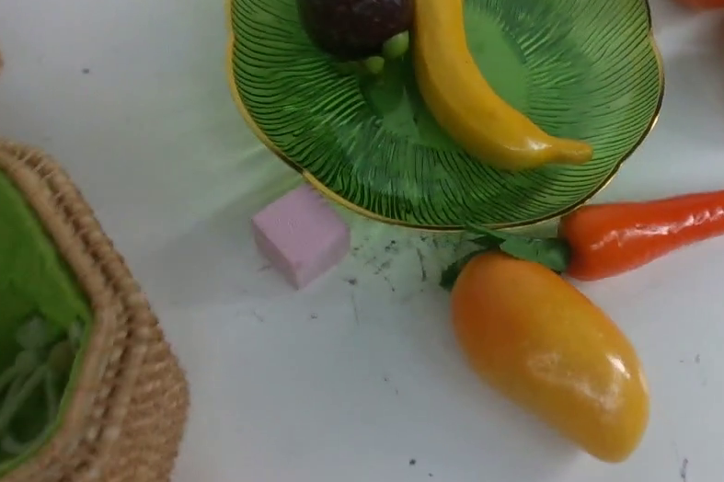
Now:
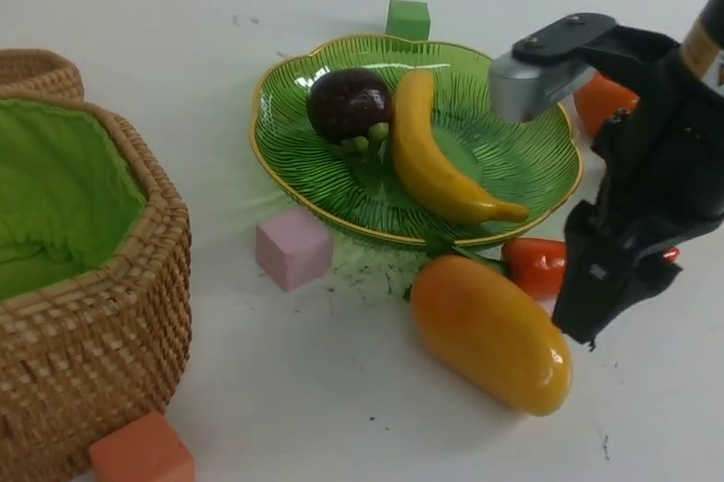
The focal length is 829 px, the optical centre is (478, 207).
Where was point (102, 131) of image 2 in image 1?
[15, 194]
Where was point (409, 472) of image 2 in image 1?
out of view
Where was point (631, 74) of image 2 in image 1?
moved
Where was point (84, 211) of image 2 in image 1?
[22, 253]
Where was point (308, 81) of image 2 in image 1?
out of view
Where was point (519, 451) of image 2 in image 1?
out of view
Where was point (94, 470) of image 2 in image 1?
out of view
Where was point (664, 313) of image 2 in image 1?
out of view
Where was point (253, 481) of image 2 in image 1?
out of view
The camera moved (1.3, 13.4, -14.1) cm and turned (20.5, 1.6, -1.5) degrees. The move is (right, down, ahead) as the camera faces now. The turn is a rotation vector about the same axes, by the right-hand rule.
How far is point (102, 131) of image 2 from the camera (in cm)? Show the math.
Match in image 1: (15, 194)
Lens distortion: small
With the camera's turn undone = (15, 194) rotated by (-20.5, -1.6, 1.5) degrees = (-48, 491)
Disparity in y = 491 - 131 = 360 px
Pixels from centre = 491 - 207 = 284 px
Depth = (focal length * move down - pixels from centre * move ahead) / disparity = (829 * 13.4 - 284 * (-14.1)) / 360 = (11108.6 - (-4004.4)) / 360 = 15113 / 360 = 42.0 cm
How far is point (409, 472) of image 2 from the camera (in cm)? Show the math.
Match in image 1: out of view, so can't triangulate
Estimated depth ≈ 45.8 cm
